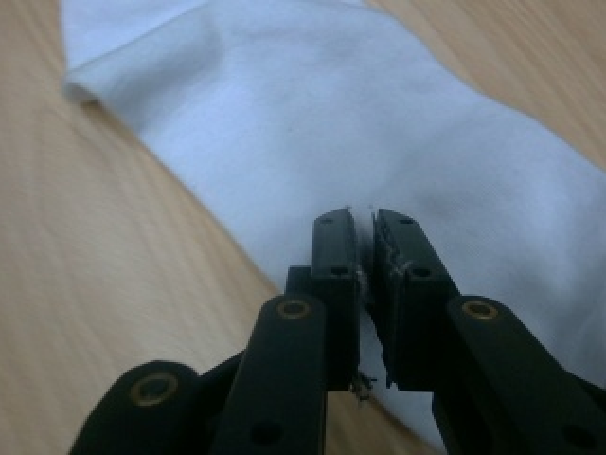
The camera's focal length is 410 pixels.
(1) Which has the larger distance to the camera, the point at (x=415, y=230) or the point at (x=120, y=218)?
Solution: The point at (x=120, y=218)
(2) Could you tell me how far apart the point at (x=487, y=345) and the point at (x=160, y=270) really are, in centimeters?
Solution: Roughly 8.5 centimeters
(3) whats closer to the camera the point at (x=487, y=345) or the point at (x=353, y=71)
Solution: The point at (x=487, y=345)
(4) how far away is the point at (x=55, y=78) from the camera in this shot
I need it in centimeters.
Solution: Roughly 12.5 centimeters
(5) For this image, determine the depth of the point at (x=160, y=270). I need it in centimeters.
Solution: Roughly 11.4 centimeters
(6) For this image, determine the depth of the point at (x=328, y=213). I need it in centimeters.
Solution: Roughly 9.7 centimeters
